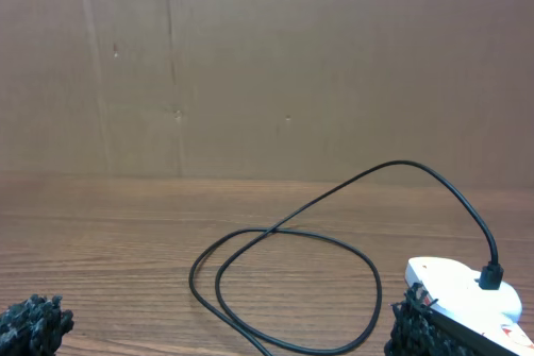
- Quick sanity check: is the socket @ (463, 292) closer than 0.1 meters to the end effector tips?
1: Yes
2: No
- 2
